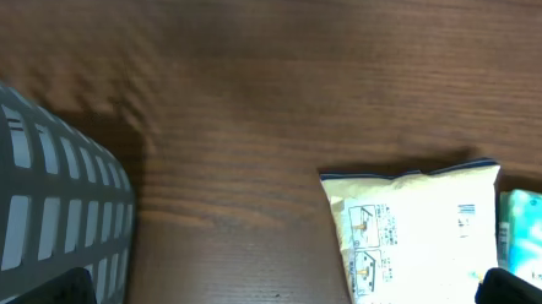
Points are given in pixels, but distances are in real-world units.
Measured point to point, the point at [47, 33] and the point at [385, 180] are 313 mm apart.
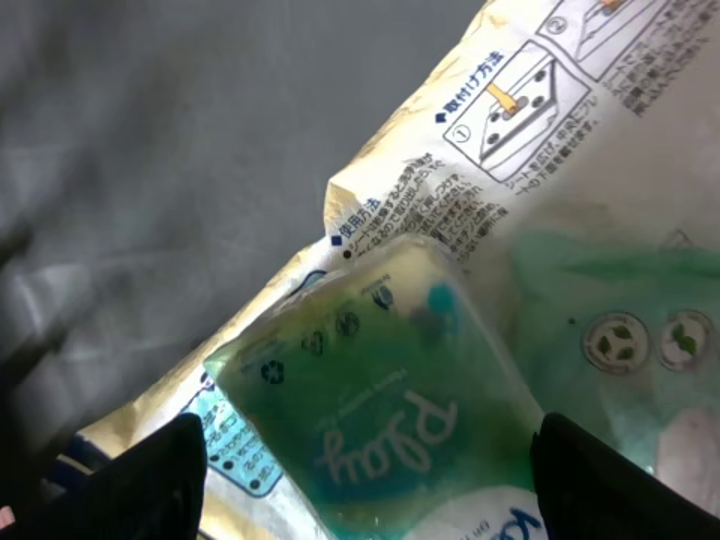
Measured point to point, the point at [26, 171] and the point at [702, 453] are 202 mm apart.
